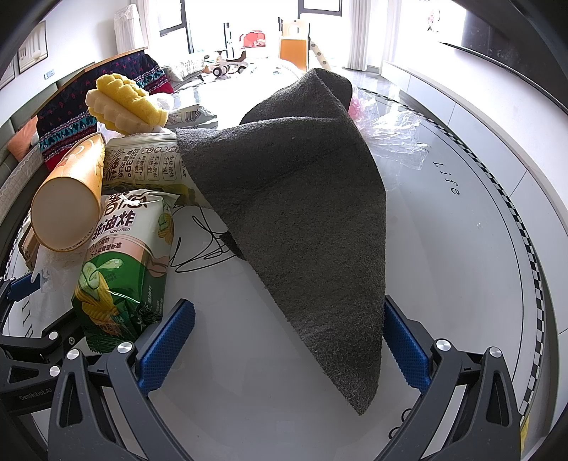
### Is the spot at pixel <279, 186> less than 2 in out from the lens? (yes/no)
No

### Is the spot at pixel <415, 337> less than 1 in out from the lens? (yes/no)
No

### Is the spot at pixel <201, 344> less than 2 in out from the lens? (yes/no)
No

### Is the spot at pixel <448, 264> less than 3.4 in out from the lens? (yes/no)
No

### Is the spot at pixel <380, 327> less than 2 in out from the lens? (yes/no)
No

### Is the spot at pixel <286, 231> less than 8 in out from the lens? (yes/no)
Yes

